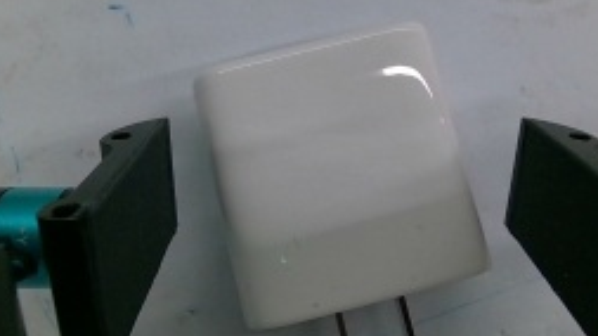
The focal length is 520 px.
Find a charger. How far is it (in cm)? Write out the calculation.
Position in the image: (348, 204)
Edge pixels: (305, 42), (370, 304)
Span in pixels = √((370 − 305)² + (304 − 42)²) = 270 px
Actual span ≈ 5.2 cm
Depth = focal length × actual span ÷ span in pixels = 520 × 5.2 ÷ 270 = 10.0 cm
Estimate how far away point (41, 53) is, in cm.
12.1
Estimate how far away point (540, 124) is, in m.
0.090
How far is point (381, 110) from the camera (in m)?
0.099
